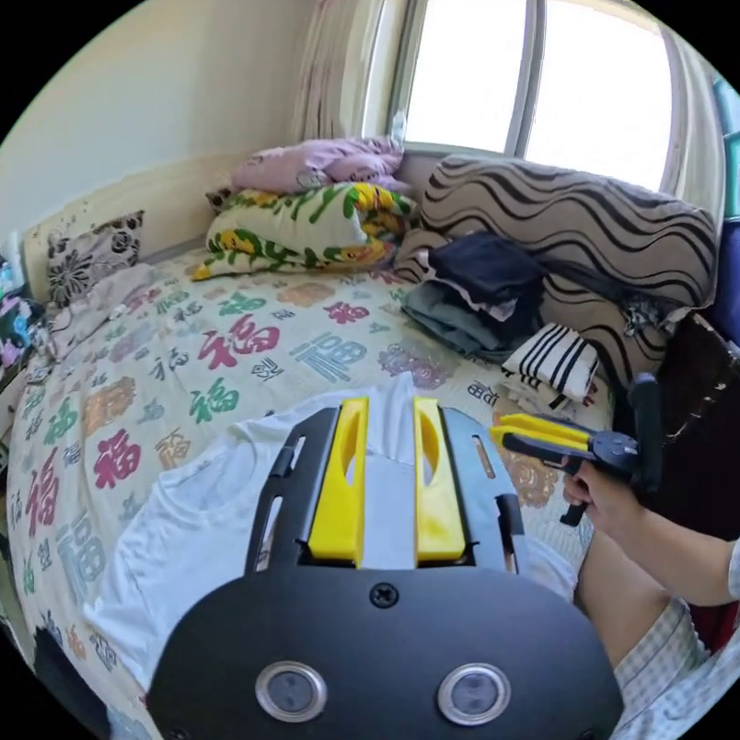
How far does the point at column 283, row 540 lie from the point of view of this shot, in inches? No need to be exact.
The point at column 283, row 540 sits about 2 inches away.
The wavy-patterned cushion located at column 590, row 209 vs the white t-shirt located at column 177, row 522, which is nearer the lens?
The white t-shirt is closest.
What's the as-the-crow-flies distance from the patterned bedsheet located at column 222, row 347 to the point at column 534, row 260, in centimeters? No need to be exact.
Looks like 82 centimeters.
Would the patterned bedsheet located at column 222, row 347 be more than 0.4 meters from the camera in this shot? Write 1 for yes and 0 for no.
1
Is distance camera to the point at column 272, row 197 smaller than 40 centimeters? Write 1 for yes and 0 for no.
0
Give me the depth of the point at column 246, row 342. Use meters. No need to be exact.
0.60 meters from the camera.
